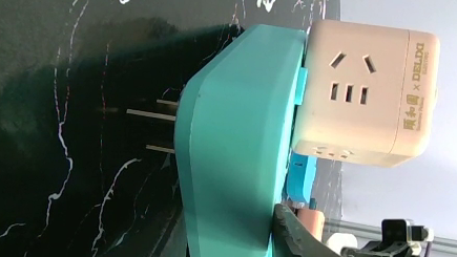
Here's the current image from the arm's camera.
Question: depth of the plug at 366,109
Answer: About 173 mm

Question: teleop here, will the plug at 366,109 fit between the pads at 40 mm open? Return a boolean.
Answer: False

